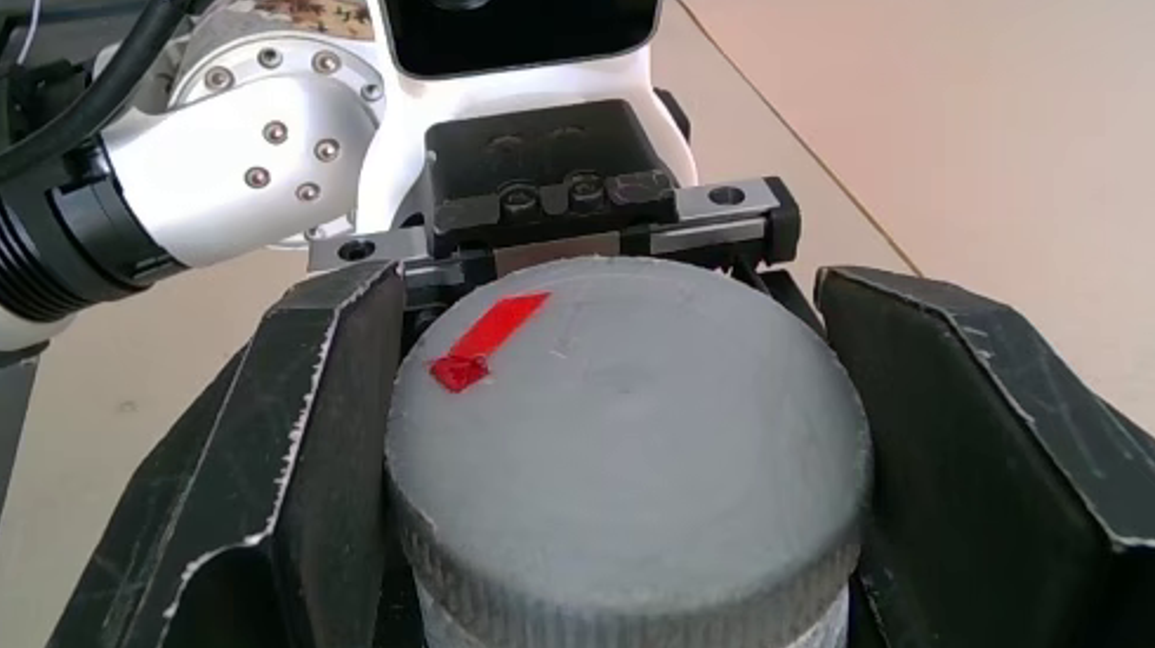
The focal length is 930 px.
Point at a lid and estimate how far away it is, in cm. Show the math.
Location: (628, 477)
Opposite edges: (390, 468), (868, 468)
Size in the image = 868 - 390 = 478 px
Physical size ~ 4.3 cm
Distance = focal length * physical size / size in the image = 930 * 4.3 / 478 = 8.4 cm
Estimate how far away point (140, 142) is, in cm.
19.9
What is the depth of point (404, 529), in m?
0.083
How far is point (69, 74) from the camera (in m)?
0.213
